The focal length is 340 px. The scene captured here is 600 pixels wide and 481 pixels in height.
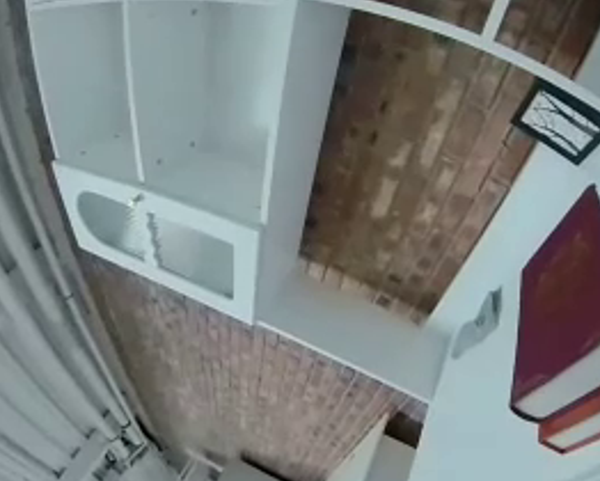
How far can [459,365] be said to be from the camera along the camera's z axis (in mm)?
719

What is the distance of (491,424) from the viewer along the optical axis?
17.07 inches

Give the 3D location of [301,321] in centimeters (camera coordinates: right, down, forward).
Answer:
(0.3, 21.0, 90.5)

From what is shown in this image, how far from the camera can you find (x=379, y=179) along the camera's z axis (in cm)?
90.3

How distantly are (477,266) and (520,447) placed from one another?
0.528 m

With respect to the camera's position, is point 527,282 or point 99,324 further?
point 99,324

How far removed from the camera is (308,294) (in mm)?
994

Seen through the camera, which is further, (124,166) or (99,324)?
(99,324)

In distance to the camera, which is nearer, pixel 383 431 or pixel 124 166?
pixel 124 166

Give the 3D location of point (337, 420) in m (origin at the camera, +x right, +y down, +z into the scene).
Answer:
(0.191, 0.871, 1.545)

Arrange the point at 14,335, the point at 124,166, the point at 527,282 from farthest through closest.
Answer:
the point at 14,335, the point at 124,166, the point at 527,282

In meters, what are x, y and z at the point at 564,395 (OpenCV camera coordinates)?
(0.238, 0.118, 0.242)

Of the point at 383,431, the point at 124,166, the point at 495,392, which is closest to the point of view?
the point at 495,392

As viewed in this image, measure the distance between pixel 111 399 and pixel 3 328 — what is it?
97.3cm

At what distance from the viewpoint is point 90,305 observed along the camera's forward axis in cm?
200.9

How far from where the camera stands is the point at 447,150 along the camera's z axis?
79.5 centimetres

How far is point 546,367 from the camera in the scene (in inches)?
10.05

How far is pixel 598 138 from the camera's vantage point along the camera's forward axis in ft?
1.720

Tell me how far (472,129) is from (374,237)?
1.236 ft

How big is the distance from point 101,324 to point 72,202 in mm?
1488

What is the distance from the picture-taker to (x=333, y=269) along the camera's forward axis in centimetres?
110.2

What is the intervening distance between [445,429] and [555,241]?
1.435 feet

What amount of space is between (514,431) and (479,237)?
0.573m
